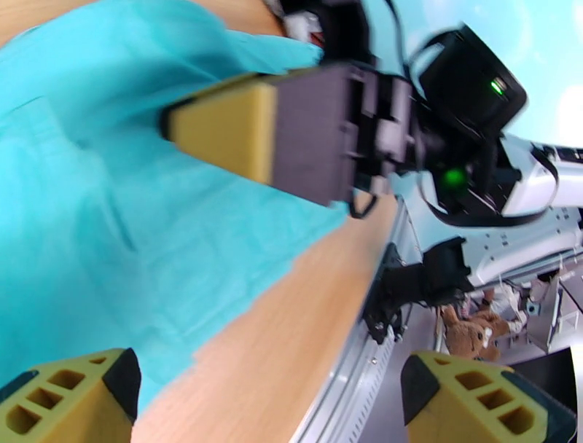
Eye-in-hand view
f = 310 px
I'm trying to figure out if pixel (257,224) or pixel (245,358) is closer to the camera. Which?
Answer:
pixel (245,358)
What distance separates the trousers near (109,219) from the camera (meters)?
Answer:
around 0.157 m
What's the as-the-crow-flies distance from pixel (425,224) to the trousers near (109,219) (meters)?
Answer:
around 0.740 m
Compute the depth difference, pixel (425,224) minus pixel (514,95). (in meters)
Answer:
around 0.585 m
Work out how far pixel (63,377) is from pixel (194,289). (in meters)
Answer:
around 0.131 m
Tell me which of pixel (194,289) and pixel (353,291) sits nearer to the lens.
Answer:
pixel (194,289)
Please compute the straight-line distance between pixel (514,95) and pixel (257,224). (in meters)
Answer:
around 0.220 m
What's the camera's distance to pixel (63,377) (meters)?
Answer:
around 0.062 m
